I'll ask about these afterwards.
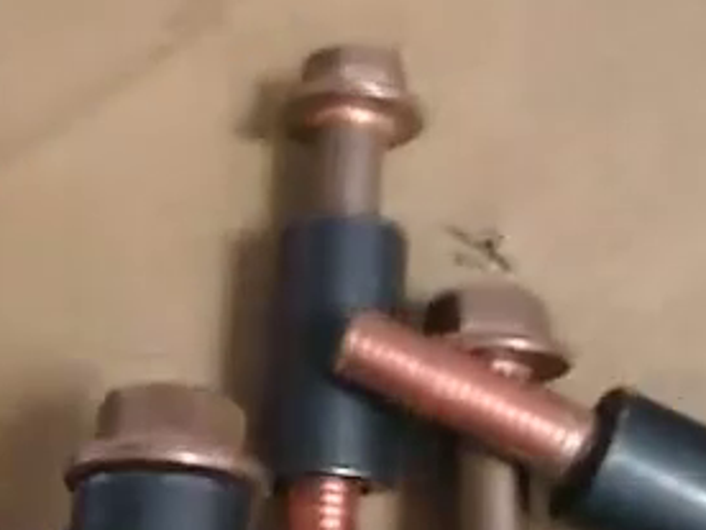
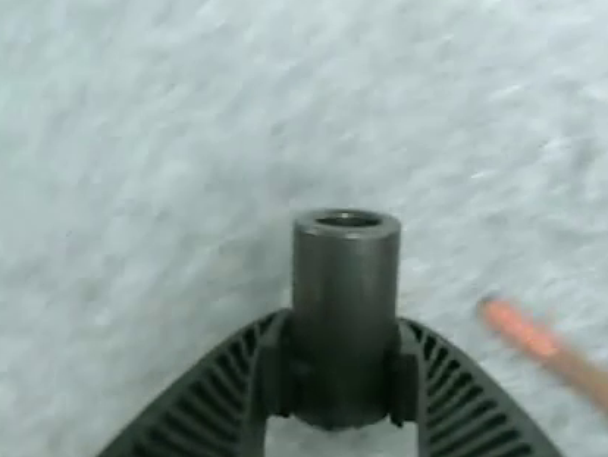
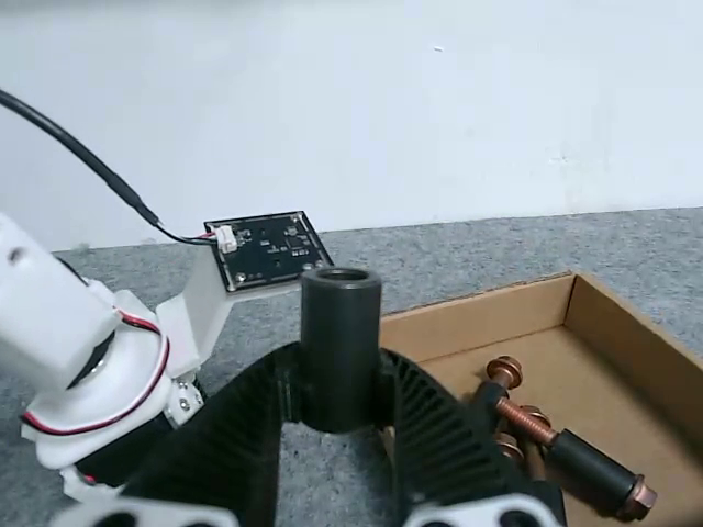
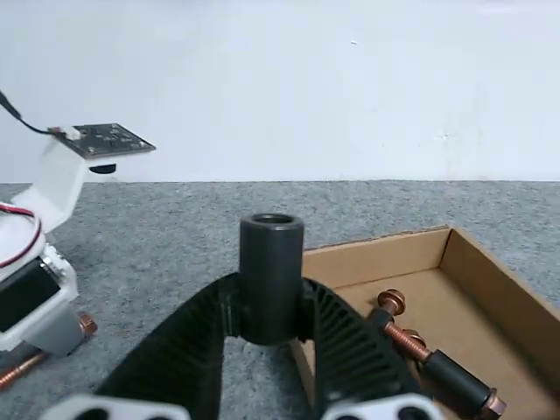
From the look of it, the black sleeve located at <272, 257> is 0.111 meters from the camera.
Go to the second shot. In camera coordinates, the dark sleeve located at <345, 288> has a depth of 0.121 meters.
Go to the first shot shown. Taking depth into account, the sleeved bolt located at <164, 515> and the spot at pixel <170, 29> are 0.090 meters apart.
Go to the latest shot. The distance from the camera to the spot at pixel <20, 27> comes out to 0.383 meters.
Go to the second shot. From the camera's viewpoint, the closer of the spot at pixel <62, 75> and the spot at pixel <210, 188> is the spot at pixel <210, 188>.
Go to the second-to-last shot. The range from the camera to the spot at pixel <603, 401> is 0.271 meters.
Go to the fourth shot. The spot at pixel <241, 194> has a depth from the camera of 0.443 meters.
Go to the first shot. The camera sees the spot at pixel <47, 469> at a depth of 0.157 meters.
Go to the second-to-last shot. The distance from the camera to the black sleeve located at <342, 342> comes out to 0.111 meters.
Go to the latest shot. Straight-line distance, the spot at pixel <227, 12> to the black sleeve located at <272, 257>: 0.344 meters.
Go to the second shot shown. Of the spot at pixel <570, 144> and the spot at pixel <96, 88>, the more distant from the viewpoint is the spot at pixel <96, 88>.
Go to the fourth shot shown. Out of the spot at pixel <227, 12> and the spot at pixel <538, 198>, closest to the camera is the spot at pixel <227, 12>.
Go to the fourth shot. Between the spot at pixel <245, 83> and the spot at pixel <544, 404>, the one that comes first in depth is the spot at pixel <544, 404>.
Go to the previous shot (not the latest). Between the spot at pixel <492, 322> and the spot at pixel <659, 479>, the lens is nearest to the spot at pixel <659, 479>.
